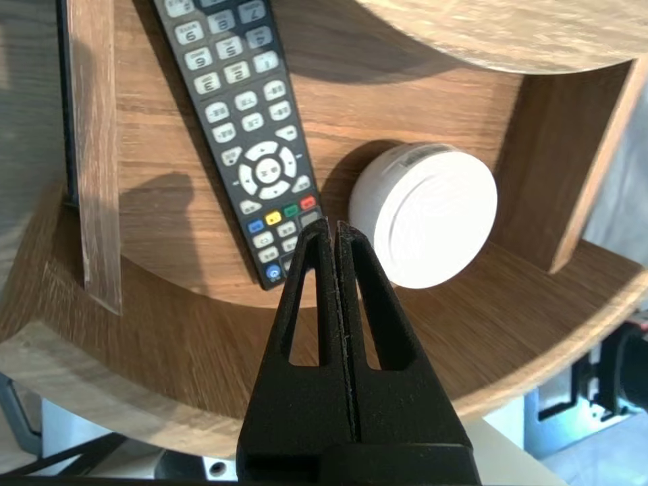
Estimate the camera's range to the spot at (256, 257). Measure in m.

about 0.246m

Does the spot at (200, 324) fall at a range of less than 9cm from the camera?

no

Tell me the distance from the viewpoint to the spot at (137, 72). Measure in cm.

about 20.1cm

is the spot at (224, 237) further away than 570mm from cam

no

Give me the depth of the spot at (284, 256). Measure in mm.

about 254mm

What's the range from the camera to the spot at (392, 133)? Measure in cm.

about 27.1cm

